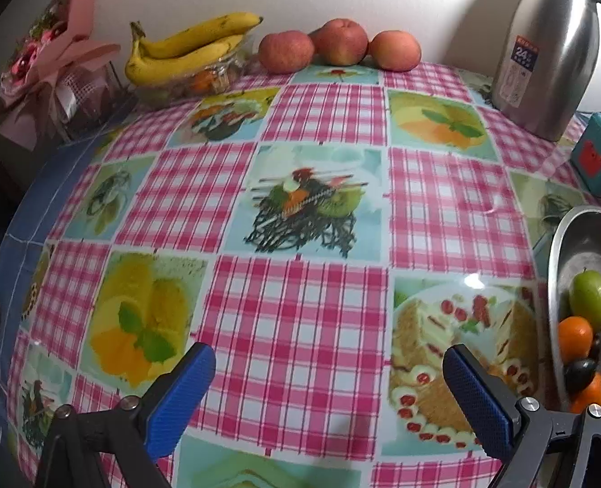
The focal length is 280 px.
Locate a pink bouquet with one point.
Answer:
[50,66]

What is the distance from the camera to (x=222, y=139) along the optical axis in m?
0.263

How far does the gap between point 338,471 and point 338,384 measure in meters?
0.054

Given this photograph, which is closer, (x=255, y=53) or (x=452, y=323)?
(x=452, y=323)

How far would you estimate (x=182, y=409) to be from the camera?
0.245 ft

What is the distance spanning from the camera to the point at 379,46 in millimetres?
289

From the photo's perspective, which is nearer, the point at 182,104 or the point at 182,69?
the point at 182,69

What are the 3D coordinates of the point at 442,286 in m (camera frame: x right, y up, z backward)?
(0.091, -0.027, -0.159)

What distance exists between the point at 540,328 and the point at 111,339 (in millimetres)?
322

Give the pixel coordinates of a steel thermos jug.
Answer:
[546, 61]

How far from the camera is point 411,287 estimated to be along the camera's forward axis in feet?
0.533

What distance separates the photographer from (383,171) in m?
0.214

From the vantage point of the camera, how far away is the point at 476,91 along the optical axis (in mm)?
285

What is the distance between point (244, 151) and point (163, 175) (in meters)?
0.089

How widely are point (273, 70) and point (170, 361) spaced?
0.362 meters

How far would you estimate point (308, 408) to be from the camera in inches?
5.30

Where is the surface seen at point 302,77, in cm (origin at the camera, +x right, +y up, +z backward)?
(-0.2, 22.6, -32.3)

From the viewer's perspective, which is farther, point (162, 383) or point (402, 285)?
point (402, 285)

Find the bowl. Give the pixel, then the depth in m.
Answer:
(559, 235), 0.129 m

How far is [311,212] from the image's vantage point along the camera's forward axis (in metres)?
0.202
